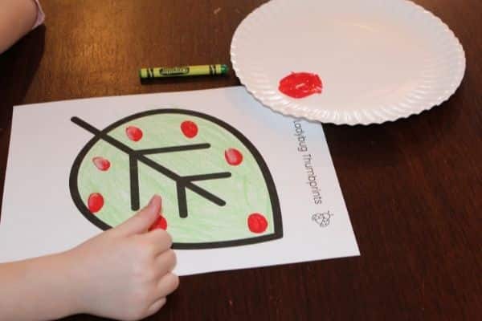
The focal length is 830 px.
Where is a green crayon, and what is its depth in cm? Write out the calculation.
Position in the image: (182, 71)
Endpoints: (139, 73), (228, 68)
Size in pixels = √((228 − 139)² + (73 − 68)²) = 89 px
Real size ≈ 8.7 cm
Depth = focal length × real size / size in pixels = 830 × 8.7 / 89 = 81.1 cm
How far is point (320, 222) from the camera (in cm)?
69.9
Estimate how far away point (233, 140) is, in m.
0.756
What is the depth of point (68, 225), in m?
0.694
